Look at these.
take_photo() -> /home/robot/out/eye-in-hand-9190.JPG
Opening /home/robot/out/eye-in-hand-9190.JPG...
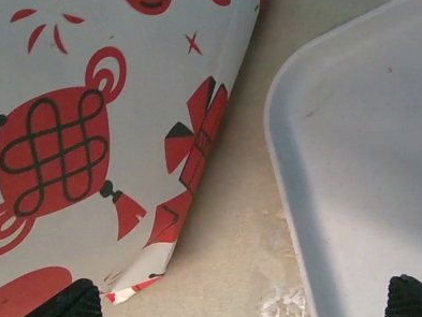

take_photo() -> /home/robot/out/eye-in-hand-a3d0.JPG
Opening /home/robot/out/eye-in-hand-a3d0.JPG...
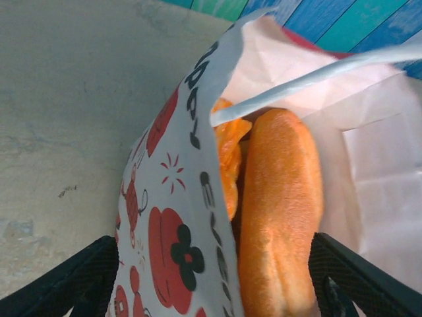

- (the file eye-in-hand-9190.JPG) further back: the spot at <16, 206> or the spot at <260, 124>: the spot at <260, 124>
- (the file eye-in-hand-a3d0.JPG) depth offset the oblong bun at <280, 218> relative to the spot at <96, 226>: -113mm
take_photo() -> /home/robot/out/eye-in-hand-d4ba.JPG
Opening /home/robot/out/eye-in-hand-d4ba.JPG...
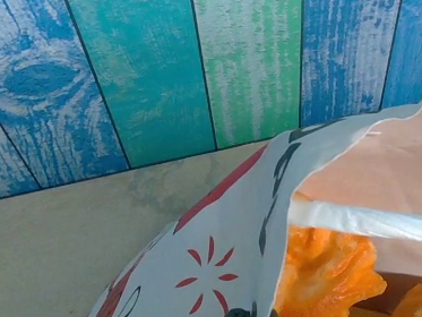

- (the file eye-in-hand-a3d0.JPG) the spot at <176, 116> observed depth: 123mm
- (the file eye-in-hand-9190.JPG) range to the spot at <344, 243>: 168mm
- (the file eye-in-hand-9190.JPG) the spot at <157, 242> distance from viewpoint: 171mm
